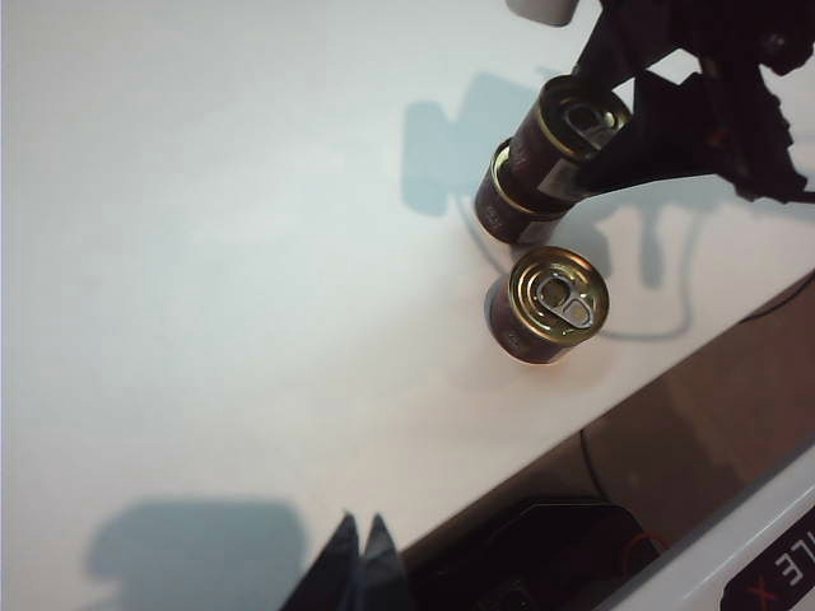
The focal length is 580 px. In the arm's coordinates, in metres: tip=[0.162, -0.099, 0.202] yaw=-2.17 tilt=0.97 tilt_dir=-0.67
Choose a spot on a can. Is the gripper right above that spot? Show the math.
Can: pixel (550, 304)
Spot straight below the gripper: (345, 574)
Offset right in the picture ≈ 0.093 m
Offset up in the picture ≈ 0.125 m
Picture right, in the arm's axes = (cos(yaw), sin(yaw)) = (cos(-2.17), sin(-2.17)) = (-0.564, -0.826)
Picture up, in the arm's axes = (-sin(yaw), cos(yaw)) = (0.826, -0.564)
Move = offset right · picture right + offset up · picture up = 0.093 · (-0.564, -0.826) + 0.125 · (0.826, -0.564) = (0.051, -0.147) m
New position = tip + move = (0.162, -0.099) + (0.051, -0.147) = (0.213, -0.246) m
Length of the move = √(0.051² + (-0.147)²) = 0.156 m
Lined up (within 0.02 m)? 0.156 ≥ 0.02, so no
